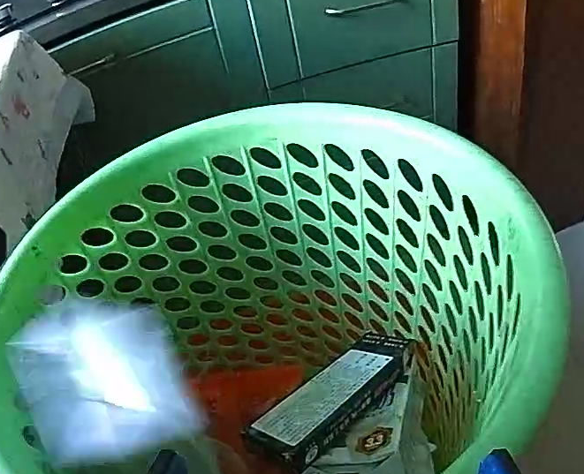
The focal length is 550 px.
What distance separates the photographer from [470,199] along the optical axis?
0.853 ft

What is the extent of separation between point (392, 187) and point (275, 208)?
0.08 meters

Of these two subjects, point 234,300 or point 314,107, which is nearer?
point 314,107

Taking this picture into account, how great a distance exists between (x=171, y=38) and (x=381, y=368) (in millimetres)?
655

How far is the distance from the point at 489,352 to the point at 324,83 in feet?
2.48

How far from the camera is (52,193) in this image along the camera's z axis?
1.722 ft

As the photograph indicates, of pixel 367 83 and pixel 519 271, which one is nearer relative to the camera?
pixel 519 271

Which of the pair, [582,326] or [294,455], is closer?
[294,455]

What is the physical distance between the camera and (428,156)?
27.9cm

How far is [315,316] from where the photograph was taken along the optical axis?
0.40m

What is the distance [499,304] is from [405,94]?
0.83 meters

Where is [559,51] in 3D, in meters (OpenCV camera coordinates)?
(0.490, -0.367, 0.897)

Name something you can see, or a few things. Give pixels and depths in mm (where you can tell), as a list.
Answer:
- green basket (534, 286): 191 mm
- dark carton (331, 401): 317 mm
- blurred white packet (106, 379)

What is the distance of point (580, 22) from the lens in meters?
0.86

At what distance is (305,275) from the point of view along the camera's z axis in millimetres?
384

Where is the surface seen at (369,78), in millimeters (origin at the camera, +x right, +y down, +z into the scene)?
(137, -292, 957)

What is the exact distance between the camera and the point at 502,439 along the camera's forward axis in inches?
5.85

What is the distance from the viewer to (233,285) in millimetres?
380
